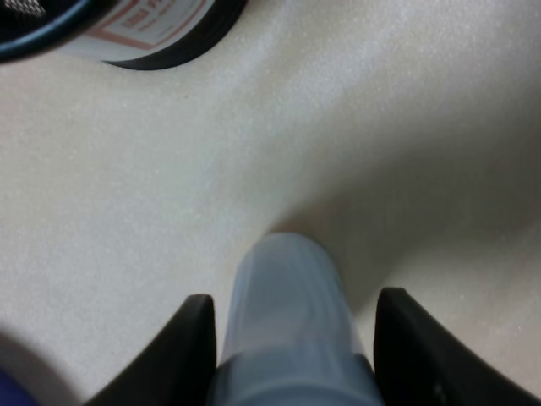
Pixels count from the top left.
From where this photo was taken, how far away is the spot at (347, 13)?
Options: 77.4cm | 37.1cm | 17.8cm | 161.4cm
17.8cm
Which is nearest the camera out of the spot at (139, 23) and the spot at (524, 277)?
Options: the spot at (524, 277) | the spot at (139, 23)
the spot at (139, 23)
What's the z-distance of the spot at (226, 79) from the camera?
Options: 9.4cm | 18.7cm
18.7cm
